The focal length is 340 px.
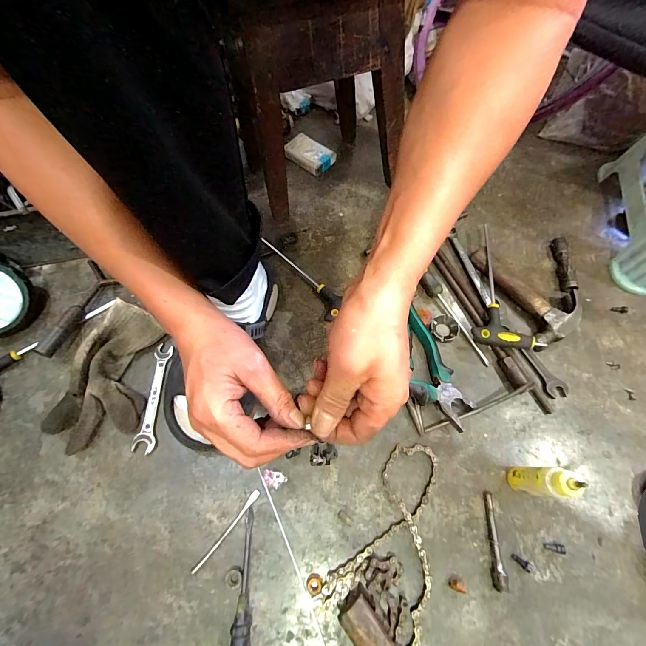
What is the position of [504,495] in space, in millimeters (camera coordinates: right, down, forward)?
(221, 210, 412)

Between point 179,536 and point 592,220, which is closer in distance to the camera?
point 179,536

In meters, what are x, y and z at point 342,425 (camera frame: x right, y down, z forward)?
(0.016, 0.081, 0.265)

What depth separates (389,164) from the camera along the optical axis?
0.510 meters

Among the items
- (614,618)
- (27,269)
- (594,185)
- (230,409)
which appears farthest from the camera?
(594,185)

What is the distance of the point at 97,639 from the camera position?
35.7 cm

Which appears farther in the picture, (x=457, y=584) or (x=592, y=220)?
(x=592, y=220)

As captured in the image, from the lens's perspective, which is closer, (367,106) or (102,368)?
(102,368)

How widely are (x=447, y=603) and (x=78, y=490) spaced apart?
1.491 feet

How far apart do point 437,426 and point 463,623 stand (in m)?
0.204

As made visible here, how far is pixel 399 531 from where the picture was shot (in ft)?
1.298

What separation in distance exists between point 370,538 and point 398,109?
21.63 inches

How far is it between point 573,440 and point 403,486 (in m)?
0.233

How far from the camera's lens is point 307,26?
14.21 inches

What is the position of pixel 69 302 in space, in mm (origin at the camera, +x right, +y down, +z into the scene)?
(-390, -32, 518)

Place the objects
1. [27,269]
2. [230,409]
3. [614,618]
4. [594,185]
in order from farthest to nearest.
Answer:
[594,185] → [27,269] → [614,618] → [230,409]

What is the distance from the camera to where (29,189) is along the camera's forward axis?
0.264 meters

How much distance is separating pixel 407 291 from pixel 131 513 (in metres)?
0.420

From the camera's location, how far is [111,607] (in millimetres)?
369

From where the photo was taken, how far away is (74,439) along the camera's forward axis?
0.422 metres

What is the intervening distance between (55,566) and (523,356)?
0.640 meters

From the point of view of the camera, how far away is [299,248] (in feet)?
1.860

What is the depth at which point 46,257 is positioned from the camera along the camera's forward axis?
0.543 metres
